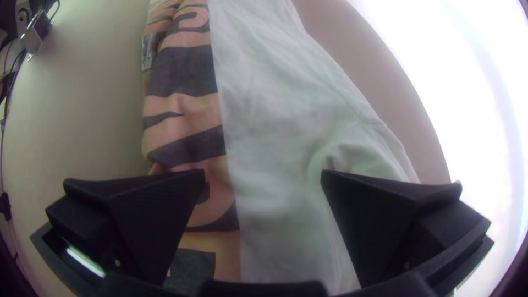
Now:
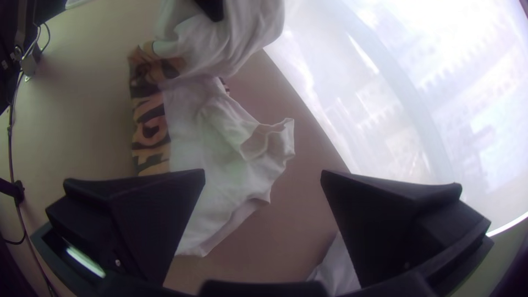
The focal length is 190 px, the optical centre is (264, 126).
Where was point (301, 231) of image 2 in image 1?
out of view
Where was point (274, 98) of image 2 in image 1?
[407, 120]
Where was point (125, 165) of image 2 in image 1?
hidden
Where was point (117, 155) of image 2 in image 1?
hidden
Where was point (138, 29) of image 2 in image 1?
out of view
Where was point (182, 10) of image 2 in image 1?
out of view
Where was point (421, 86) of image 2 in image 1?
out of view
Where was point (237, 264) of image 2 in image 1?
out of view
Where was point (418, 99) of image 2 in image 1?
out of view
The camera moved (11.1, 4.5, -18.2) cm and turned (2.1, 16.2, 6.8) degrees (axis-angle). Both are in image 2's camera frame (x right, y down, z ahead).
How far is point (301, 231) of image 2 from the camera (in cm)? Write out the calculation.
Match in image 1: out of view, so can't triangulate
Depth by eye ≈ 32.1 cm
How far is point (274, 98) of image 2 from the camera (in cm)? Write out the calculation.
Match in image 1: (407, 120)
Lens distortion: too large to triangulate
Depth by eye ≈ 43.9 cm
